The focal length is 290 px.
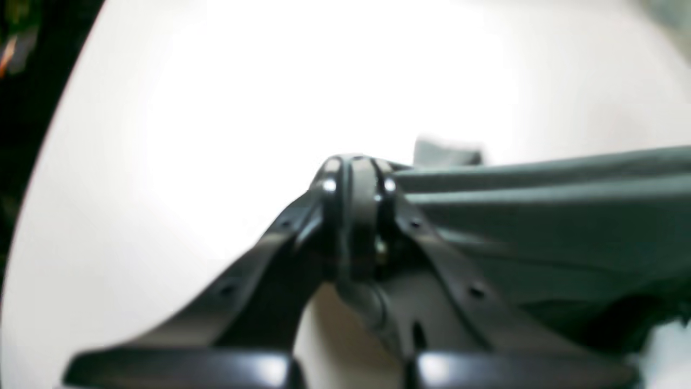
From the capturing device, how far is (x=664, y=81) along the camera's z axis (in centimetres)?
45.9

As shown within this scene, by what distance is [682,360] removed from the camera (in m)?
0.276

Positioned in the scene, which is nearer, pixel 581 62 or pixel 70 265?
pixel 70 265

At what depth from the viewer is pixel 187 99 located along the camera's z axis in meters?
0.373

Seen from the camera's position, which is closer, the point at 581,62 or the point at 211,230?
the point at 211,230

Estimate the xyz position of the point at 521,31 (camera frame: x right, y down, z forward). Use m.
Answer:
(0.286, -0.280, 0.490)

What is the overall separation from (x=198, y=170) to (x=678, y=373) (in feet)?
1.721

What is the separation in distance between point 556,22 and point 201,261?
66.6 centimetres

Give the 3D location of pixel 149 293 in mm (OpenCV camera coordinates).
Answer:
(-187, 89, 271)

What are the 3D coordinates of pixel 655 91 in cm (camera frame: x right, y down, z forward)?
(47.3, -16.5, 44.6)

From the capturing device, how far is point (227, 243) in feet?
0.973

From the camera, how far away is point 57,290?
0.872ft

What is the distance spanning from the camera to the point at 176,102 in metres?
0.370

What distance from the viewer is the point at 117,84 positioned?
14.84 inches

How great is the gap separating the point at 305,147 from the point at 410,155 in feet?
0.422

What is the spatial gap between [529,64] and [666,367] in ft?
1.351

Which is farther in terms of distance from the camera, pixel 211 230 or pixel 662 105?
pixel 662 105

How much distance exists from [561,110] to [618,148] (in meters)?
0.087

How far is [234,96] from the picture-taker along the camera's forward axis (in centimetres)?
38.1

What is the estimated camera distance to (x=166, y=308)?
10.47 inches

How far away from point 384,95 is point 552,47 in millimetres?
312
